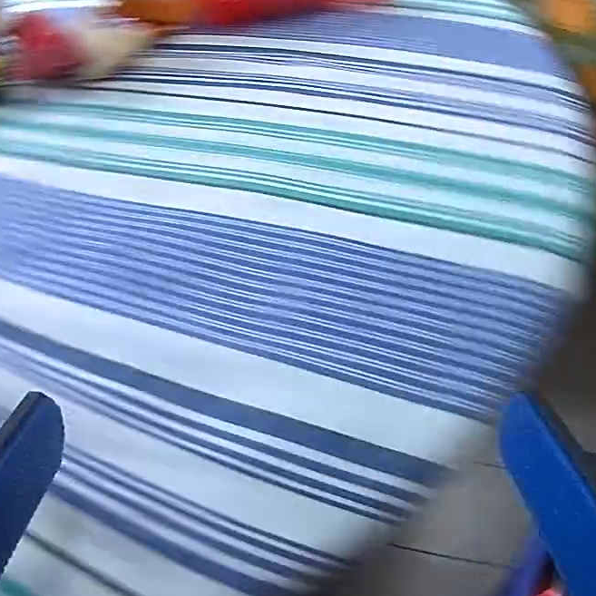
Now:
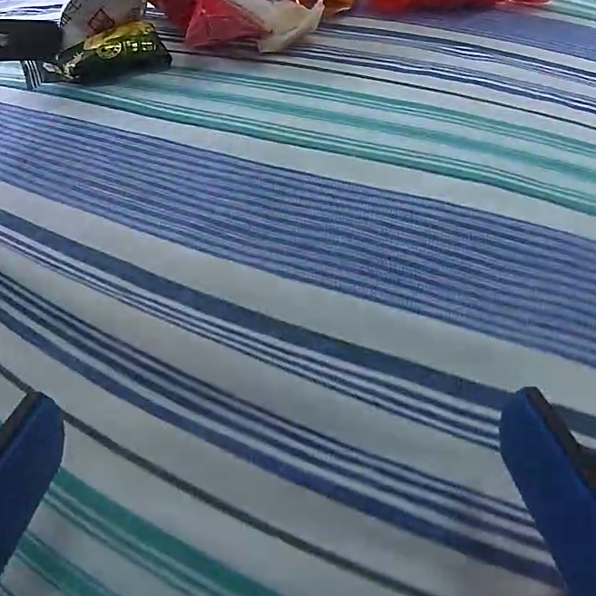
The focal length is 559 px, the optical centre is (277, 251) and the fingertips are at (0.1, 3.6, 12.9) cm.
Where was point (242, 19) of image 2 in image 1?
[64, 49]
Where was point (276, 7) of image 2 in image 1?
[96, 35]
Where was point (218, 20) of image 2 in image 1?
[45, 52]
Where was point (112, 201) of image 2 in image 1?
out of view
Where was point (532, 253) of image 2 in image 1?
[289, 260]
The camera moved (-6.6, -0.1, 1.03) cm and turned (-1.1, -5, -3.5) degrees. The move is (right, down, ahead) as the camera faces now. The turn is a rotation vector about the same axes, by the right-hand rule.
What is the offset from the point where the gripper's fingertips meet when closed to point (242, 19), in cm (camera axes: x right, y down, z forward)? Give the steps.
In image 1: (64, 49)
Lens distortion: too large to triangulate
Depth ≈ 27.5 cm
Right of the camera ≈ -1.8 cm
Down from the camera ≈ -12.2 cm
From the fingertips = (right, down, depth) - fingertips = (-1.8, -12.2, 27.5) - (0.1, 3.6, 12.9) = (-1.9, -15.8, 14.6) cm
Between the fingers? no
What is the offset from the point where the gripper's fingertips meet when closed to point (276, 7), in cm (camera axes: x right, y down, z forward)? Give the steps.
In image 1: (96, 35)
Lens distortion: too large to triangulate
Depth ≈ 28.5 cm
Right of the camera ≈ 0.0 cm
Down from the camera ≈ -13.3 cm
From the fingertips = (right, down, depth) - fingertips = (0.0, -13.3, 28.5) - (0.1, 3.6, 12.9) = (-0.1, -16.9, 15.6) cm
Between the fingers? no
